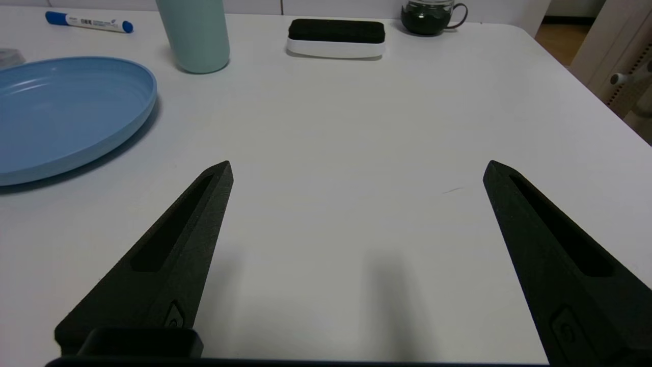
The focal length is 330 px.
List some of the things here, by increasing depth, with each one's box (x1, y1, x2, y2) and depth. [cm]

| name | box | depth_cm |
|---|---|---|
| blue plate | [0, 57, 156, 186] | 31.9 |
| light green cup | [156, 0, 230, 73] | 36.1 |
| black whiteboard eraser | [287, 19, 385, 58] | 42.2 |
| blue marker pen | [45, 11, 133, 33] | 49.8 |

